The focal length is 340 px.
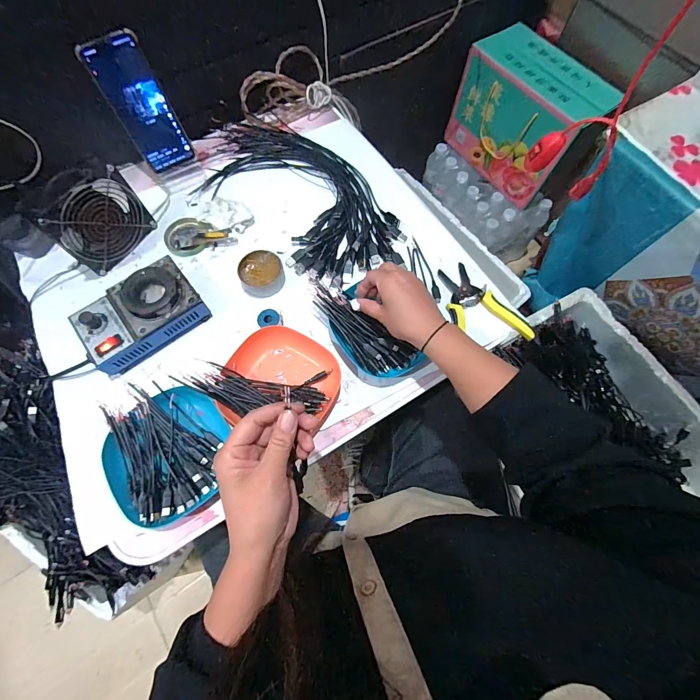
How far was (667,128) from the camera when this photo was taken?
22.81 inches

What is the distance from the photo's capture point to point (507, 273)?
2.684ft

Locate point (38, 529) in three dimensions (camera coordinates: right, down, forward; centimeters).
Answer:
(-59.5, 34.3, 64.6)

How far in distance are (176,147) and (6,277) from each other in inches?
12.55

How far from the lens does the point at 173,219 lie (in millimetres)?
541

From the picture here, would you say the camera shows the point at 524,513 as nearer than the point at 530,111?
Yes

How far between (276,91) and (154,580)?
3.075ft

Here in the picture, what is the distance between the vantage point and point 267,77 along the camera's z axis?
58.0 centimetres

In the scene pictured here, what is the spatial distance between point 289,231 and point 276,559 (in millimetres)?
446

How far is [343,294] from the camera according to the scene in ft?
1.513

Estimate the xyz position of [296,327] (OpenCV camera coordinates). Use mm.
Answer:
(-76, -31, 479)

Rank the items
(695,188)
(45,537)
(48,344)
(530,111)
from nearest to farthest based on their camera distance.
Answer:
(48,344)
(695,188)
(45,537)
(530,111)

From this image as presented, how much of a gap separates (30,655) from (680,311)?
71.96 inches

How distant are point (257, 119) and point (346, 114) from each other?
0.165 meters

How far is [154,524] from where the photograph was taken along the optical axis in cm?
36.5

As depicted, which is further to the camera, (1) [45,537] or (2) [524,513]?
(1) [45,537]

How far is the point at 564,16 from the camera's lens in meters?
0.759

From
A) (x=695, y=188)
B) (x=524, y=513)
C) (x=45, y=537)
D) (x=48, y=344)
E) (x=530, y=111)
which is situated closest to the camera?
(x=524, y=513)

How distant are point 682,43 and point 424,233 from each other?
60.5cm

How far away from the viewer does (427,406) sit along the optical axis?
1.727 feet

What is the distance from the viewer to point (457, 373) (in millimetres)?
379

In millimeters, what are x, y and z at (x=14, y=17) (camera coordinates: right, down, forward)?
(-405, -402, 409)

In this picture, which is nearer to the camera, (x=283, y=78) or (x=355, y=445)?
(x=283, y=78)
